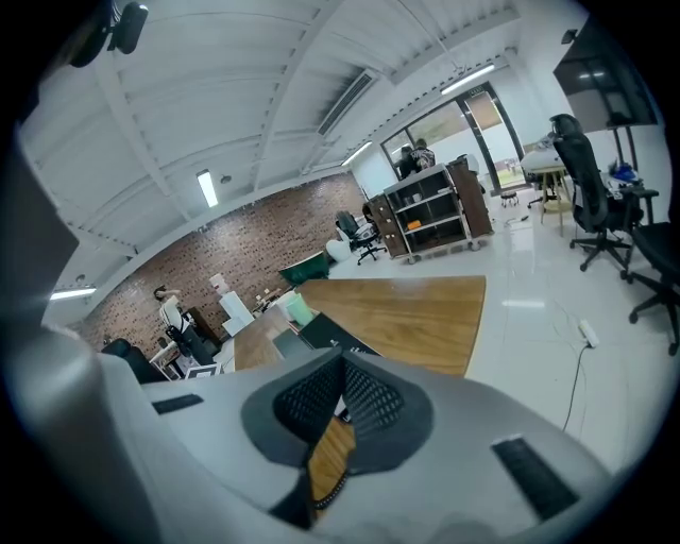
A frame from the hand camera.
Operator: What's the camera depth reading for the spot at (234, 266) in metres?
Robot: 3.09 m
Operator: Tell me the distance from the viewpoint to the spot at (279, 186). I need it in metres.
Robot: 3.65 m
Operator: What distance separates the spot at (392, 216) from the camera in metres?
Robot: 1.79 m
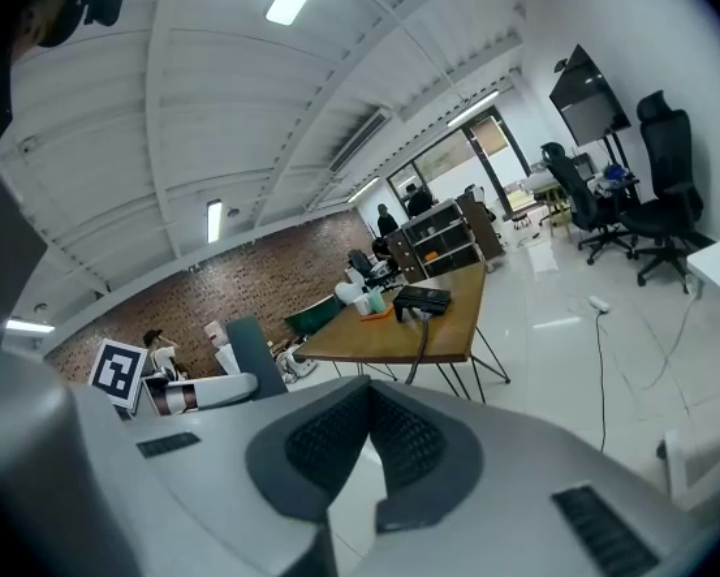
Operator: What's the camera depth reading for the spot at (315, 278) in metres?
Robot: 4.53 m
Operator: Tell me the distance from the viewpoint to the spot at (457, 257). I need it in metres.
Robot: 2.50 m
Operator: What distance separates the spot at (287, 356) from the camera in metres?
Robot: 2.29 m
